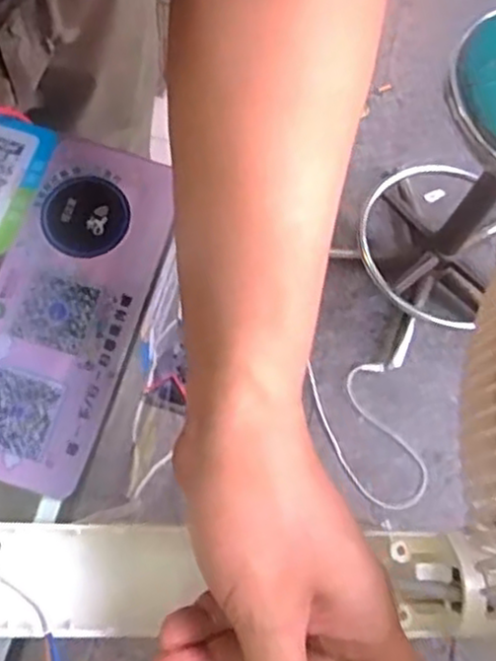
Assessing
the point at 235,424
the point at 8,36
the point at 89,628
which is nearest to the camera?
the point at 235,424

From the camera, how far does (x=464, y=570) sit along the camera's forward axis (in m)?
0.375

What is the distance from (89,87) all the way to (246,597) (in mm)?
476

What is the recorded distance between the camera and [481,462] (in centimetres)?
29.8

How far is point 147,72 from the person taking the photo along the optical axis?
0.692 meters

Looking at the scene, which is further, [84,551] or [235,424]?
[84,551]

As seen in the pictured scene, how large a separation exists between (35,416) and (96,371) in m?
0.039

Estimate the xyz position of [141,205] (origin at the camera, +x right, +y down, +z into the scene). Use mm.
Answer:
(-64, -76, 426)

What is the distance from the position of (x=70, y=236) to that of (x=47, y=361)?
0.249ft

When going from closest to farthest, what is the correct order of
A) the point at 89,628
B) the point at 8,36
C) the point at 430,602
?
1. the point at 89,628
2. the point at 430,602
3. the point at 8,36

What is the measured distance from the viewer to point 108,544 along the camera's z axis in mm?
360

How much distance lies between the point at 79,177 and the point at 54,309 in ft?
0.278

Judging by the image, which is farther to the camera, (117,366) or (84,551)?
(117,366)

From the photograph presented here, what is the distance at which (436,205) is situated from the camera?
1606 millimetres

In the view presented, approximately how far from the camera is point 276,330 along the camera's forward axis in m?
0.299

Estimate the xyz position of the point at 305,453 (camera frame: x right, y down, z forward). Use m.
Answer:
(0.022, 0.047, 0.300)

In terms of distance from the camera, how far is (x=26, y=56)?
55.0 centimetres

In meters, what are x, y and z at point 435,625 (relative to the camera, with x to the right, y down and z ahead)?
(0.091, 0.143, 0.394)

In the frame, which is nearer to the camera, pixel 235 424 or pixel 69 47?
pixel 235 424

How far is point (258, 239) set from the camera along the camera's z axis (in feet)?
0.972

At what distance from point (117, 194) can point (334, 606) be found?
9.87 inches

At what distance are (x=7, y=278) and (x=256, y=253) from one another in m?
0.176

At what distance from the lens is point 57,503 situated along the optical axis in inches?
15.29
